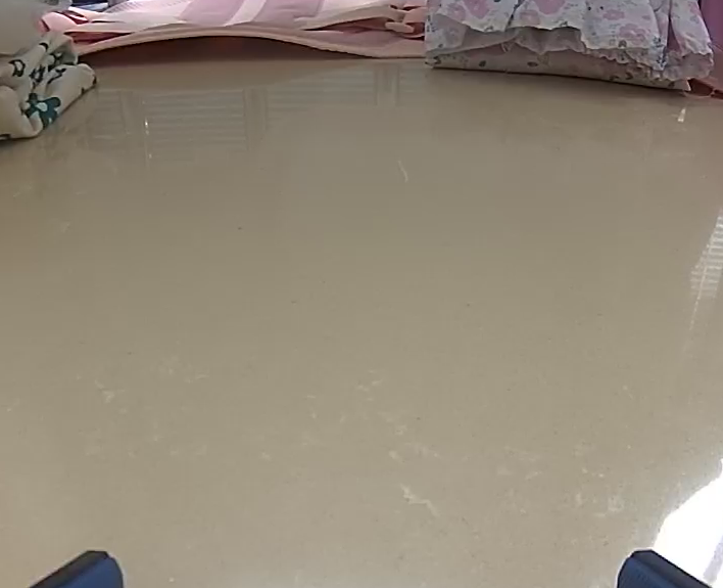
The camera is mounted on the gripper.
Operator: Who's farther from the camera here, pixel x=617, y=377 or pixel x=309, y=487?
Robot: Pixel x=617, y=377
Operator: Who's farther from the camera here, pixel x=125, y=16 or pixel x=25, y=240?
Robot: Pixel x=125, y=16
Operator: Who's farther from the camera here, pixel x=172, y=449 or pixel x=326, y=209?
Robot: Pixel x=326, y=209
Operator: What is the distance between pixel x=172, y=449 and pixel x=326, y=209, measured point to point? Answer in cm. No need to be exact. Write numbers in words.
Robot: Fourteen centimetres
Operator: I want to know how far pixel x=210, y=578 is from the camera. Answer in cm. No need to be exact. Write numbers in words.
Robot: Sixteen centimetres
